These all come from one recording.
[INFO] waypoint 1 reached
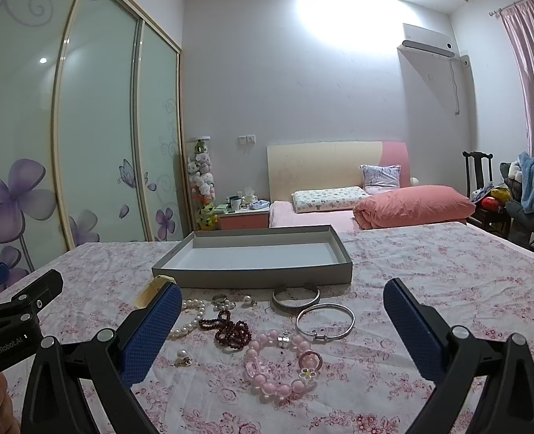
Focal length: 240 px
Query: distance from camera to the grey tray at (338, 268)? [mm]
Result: 340 mm
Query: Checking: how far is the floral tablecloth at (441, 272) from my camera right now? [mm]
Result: 318 mm
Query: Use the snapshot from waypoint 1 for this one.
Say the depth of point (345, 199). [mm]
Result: 1919 mm
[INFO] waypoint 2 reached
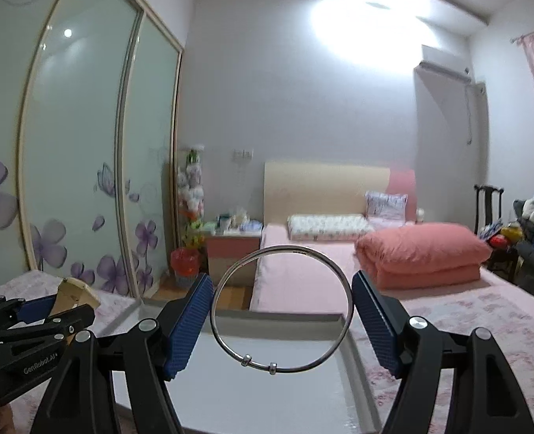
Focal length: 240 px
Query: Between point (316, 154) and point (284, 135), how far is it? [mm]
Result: 332 mm
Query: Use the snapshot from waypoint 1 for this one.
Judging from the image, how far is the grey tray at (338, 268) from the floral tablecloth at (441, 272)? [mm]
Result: 183 mm
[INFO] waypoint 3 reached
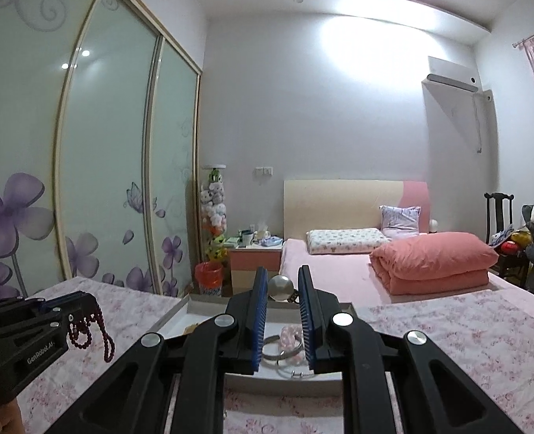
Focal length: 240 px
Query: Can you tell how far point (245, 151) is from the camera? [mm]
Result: 2317 mm
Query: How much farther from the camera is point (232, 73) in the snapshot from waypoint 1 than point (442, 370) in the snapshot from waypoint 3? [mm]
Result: 2146 mm
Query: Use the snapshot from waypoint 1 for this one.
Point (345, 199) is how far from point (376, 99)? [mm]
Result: 1232 mm
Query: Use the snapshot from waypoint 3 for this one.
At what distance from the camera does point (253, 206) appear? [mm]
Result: 2358 mm
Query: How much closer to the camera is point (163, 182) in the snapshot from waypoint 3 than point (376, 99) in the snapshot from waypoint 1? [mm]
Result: 367 mm
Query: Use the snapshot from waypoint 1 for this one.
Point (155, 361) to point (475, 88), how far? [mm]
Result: 3613 mm
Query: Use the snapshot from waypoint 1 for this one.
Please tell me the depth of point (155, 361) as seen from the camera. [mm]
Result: 211 mm
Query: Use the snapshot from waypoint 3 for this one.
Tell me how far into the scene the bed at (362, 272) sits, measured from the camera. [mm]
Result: 1422 mm
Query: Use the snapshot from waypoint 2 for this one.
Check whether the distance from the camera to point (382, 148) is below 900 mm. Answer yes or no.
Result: no
